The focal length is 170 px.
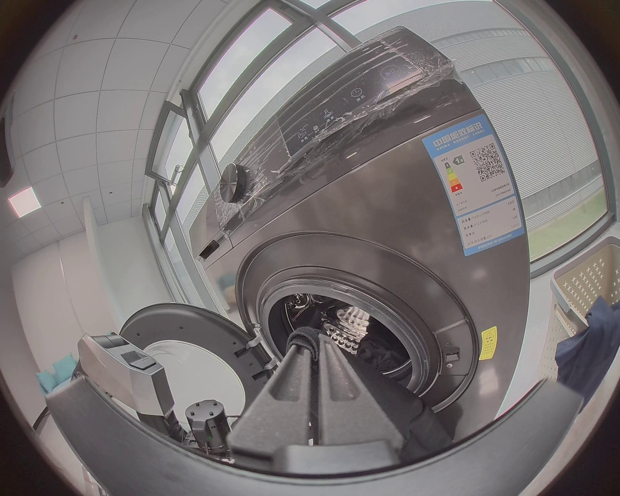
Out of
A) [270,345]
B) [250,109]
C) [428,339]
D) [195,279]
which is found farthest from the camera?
[195,279]

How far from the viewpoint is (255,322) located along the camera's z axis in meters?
0.359

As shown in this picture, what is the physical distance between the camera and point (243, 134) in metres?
1.168

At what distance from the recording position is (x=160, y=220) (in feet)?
8.812

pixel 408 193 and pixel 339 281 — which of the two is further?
pixel 339 281

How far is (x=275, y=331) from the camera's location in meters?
0.356

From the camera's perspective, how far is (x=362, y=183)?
0.144 m

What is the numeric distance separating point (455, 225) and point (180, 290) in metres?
4.092

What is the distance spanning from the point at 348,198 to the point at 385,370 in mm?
404

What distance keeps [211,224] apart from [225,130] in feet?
4.890

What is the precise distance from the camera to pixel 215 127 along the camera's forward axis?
4.043 ft

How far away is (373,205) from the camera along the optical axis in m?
0.146

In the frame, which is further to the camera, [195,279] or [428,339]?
[195,279]

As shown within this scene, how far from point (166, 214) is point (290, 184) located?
3.154m

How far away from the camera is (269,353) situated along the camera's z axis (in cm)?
37.3

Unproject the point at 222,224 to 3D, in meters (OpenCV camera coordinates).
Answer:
(-0.153, -0.041, 0.270)

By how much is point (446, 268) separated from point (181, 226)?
3.112m

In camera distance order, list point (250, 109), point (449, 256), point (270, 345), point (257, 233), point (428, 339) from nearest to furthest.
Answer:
point (449, 256) → point (428, 339) → point (257, 233) → point (270, 345) → point (250, 109)

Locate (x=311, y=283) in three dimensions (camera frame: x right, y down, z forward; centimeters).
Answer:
(0.2, 4.8, 22.5)

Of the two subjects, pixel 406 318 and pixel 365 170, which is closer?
pixel 365 170

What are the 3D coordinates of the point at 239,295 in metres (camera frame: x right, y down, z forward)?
(-0.154, 0.105, 0.344)

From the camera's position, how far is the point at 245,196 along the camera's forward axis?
220 mm

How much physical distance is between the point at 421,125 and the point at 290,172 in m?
0.133
